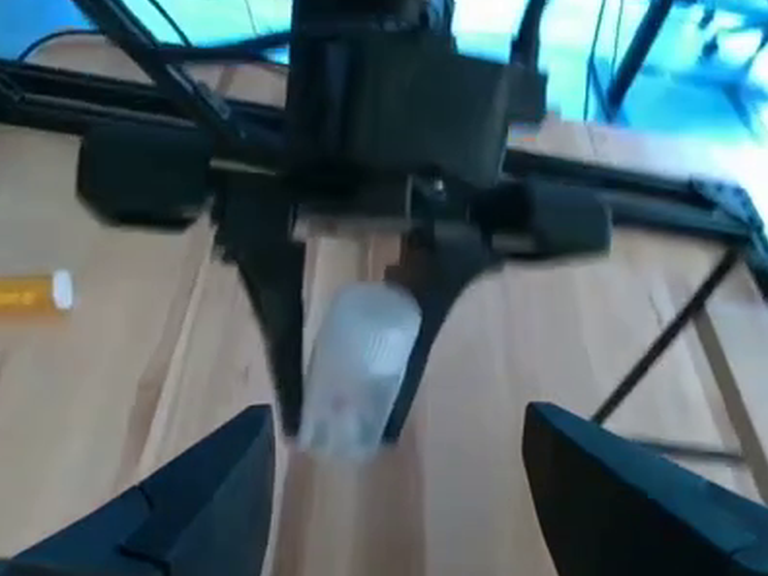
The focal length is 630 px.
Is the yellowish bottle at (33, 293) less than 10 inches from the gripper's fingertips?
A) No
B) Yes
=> A)
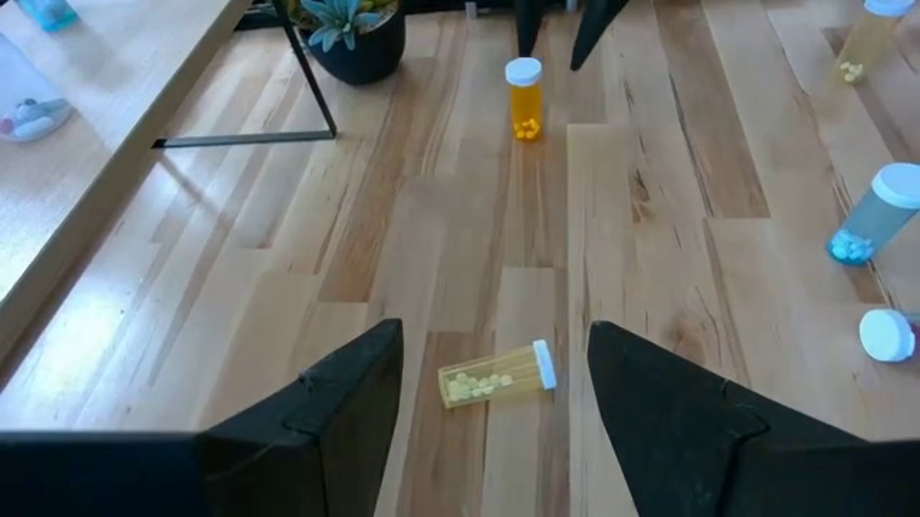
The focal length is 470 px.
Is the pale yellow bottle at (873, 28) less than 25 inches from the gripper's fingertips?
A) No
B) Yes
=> B)
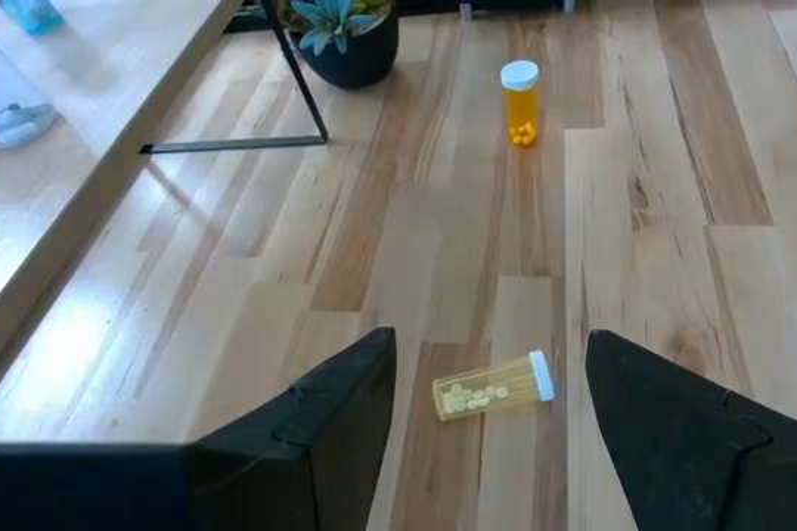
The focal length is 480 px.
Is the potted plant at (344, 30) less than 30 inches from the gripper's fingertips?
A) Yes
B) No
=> A)
